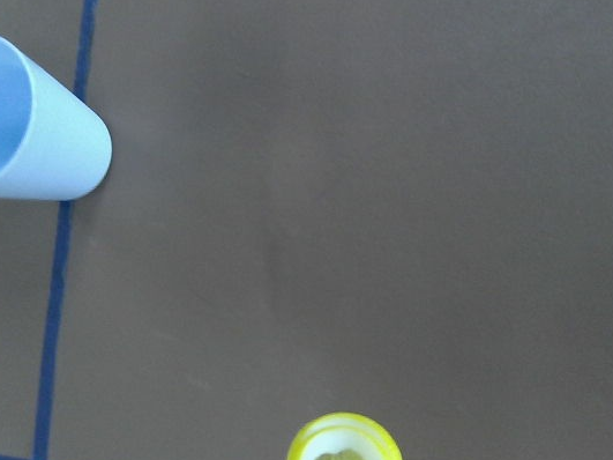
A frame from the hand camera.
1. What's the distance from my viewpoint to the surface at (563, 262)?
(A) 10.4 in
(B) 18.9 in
A
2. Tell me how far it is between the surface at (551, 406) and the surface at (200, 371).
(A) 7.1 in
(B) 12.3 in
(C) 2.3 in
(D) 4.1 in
A
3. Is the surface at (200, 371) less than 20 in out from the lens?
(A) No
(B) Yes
B
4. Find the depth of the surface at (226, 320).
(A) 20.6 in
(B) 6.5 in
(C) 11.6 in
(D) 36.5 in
C
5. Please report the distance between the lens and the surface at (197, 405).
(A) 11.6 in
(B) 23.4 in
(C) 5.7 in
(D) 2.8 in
A
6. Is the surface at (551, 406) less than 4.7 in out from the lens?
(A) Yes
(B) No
B
